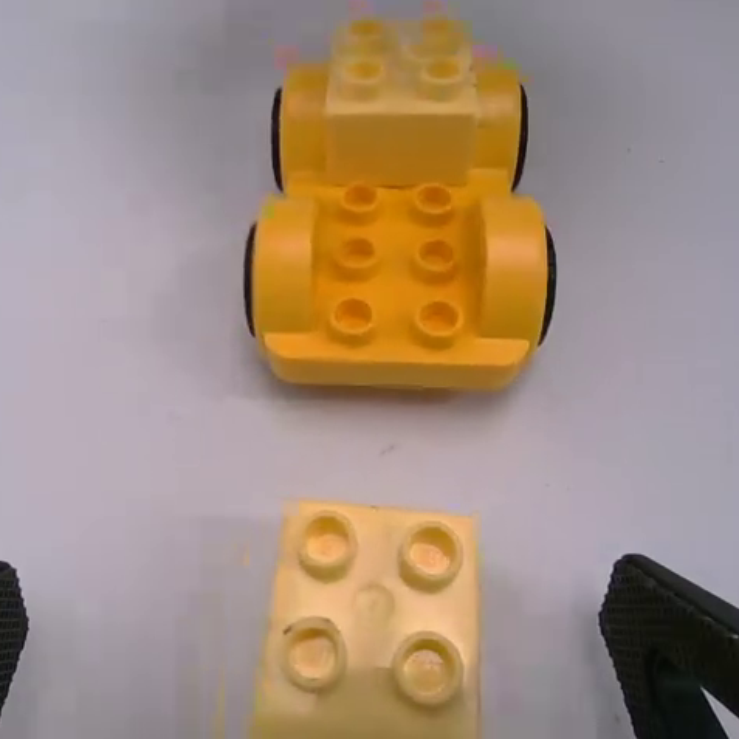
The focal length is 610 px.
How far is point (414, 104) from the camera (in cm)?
12.6
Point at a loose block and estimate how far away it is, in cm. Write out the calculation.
Pixel: (372, 623)
Opposite edges: (268, 619), (479, 619)
Size in pixels = 479 - 268 = 211 px
Real size ~ 3.2 cm
Depth = focal length * real size / size in pixels = 610 * 3.2 / 211 = 9.3 cm
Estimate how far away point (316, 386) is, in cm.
13.6
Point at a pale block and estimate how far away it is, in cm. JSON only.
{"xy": [398, 126], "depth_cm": 12.7}
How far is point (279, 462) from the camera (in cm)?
12.7
